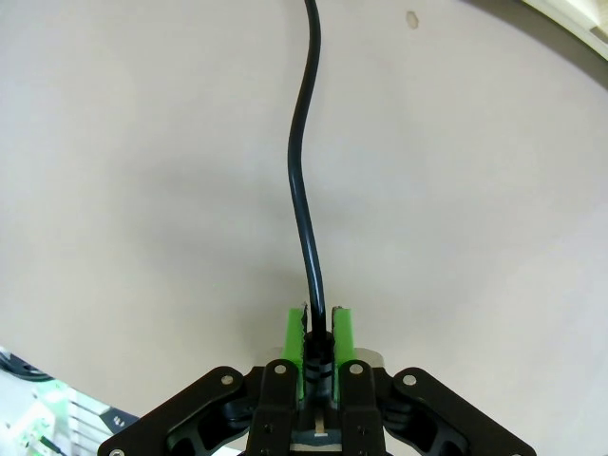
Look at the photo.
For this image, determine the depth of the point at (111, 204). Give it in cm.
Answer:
22.0 cm, roughly.
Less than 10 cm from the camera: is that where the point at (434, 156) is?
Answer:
No
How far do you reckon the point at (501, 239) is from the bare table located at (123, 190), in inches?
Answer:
They're about 10.9 in apart.
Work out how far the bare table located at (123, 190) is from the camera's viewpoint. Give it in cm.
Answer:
Roughly 21.9 cm.
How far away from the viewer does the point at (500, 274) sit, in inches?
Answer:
The camera is 9.1 in from the point at (500, 274).
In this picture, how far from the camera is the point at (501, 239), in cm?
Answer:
Close to 23.0 cm.
